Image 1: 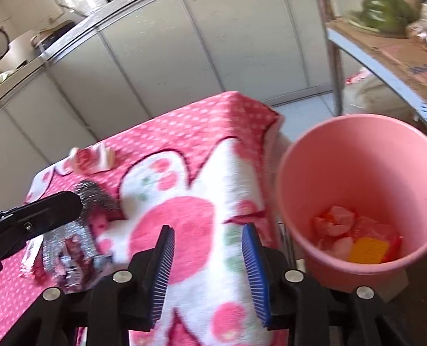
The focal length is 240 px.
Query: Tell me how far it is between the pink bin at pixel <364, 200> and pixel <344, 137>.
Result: 14.8 centimeters.
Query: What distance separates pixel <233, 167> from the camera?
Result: 26.2 centimeters.
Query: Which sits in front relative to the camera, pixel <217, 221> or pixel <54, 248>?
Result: Pixel <217, 221>.
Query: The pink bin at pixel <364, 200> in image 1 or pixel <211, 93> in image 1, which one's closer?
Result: The pink bin at pixel <364, 200> in image 1.
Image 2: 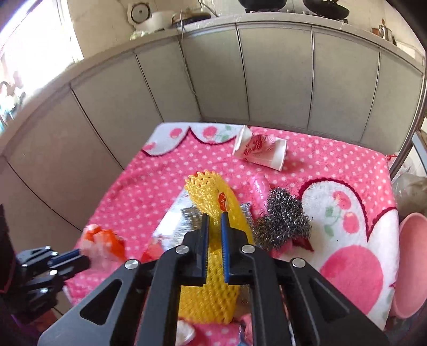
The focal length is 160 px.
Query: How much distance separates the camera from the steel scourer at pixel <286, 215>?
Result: 15.1 centimeters.
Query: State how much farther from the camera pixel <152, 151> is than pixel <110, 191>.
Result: 5.1 centimeters.
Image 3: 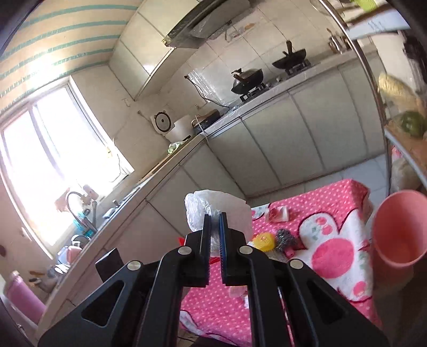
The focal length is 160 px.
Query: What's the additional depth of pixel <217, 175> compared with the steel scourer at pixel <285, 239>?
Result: 98.5 centimeters.
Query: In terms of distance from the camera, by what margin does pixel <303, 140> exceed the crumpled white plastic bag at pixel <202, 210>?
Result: 87.5 centimeters.
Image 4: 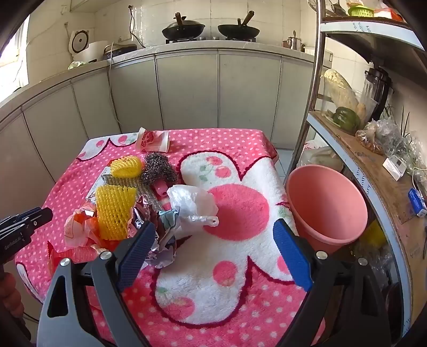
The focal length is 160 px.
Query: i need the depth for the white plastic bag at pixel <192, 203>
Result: 18.9 centimeters.
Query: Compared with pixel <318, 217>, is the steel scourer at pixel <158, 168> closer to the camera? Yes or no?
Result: Yes.
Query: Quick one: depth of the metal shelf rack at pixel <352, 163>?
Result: 32.1 centimeters.
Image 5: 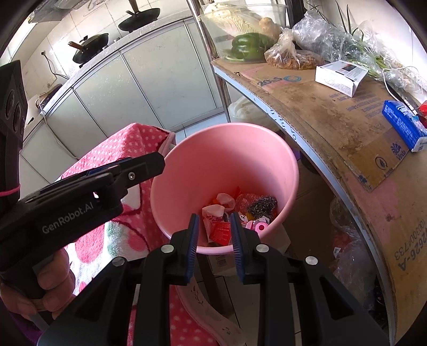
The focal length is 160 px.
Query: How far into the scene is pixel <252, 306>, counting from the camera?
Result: 41.8 centimeters.
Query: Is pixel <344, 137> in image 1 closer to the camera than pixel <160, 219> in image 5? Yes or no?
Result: No.
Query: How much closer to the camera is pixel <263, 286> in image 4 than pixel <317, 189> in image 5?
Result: 31.7 centimeters.
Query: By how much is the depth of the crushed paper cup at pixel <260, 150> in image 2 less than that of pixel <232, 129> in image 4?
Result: 16.1 centimeters.
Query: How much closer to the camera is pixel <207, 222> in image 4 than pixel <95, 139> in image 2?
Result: 33.9 centimeters.
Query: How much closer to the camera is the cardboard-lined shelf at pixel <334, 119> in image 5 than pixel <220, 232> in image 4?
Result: 7.4 centimeters.
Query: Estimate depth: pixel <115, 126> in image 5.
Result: 94.6 centimeters.
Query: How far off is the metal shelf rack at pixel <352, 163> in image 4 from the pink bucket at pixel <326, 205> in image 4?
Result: 14.7 centimeters.
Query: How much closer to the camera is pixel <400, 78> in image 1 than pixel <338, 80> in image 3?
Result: 41.3 centimeters.
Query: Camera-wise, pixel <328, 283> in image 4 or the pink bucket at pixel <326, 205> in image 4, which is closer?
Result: Pixel <328, 283> in image 4.
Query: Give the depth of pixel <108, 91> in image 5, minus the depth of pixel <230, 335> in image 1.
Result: 61.4 centimeters.
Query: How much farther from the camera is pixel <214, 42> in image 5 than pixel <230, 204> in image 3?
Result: 25.5 centimeters.
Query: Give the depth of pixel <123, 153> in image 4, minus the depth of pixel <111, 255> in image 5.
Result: 21.1 centimeters.
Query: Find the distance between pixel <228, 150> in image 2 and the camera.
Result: 29.0 centimeters.
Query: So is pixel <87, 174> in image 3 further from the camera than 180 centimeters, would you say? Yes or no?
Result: No.
